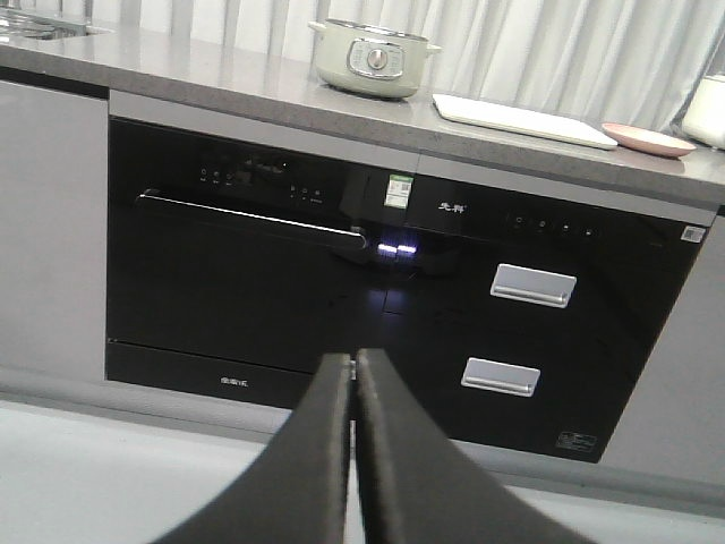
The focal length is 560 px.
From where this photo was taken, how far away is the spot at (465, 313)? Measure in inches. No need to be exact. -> It's roughly 47 in from the lens.
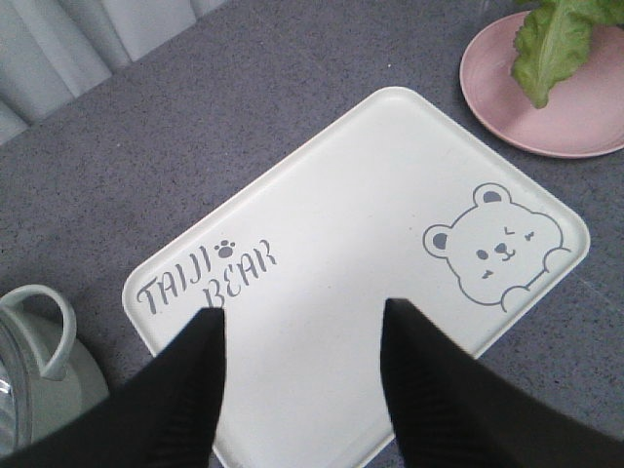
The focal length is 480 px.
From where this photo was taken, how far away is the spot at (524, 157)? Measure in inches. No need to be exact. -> It's roughly 19 in from the lens.
